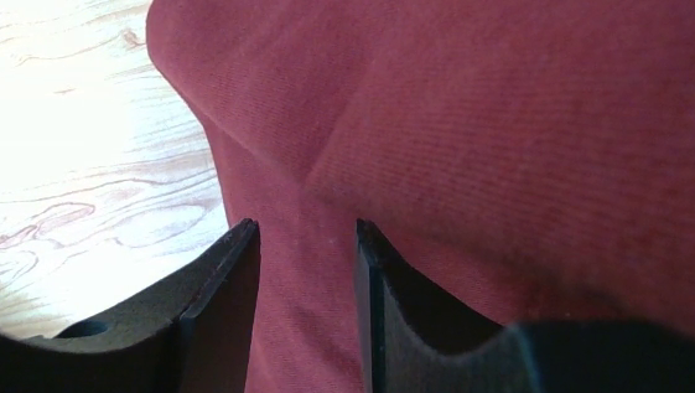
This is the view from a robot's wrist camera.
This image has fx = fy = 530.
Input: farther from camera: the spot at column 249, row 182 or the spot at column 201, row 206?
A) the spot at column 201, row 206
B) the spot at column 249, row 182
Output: A
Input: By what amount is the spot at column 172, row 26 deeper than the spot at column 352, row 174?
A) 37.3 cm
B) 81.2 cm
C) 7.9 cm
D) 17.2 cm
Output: C
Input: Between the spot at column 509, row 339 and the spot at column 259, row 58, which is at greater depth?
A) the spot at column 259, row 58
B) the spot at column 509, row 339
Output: A
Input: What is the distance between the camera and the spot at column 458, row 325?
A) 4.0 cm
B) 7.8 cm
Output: B
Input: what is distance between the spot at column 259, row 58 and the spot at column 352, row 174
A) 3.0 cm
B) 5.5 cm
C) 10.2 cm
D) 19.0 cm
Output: B
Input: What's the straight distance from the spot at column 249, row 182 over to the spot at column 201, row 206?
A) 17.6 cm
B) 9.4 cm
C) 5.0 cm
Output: C
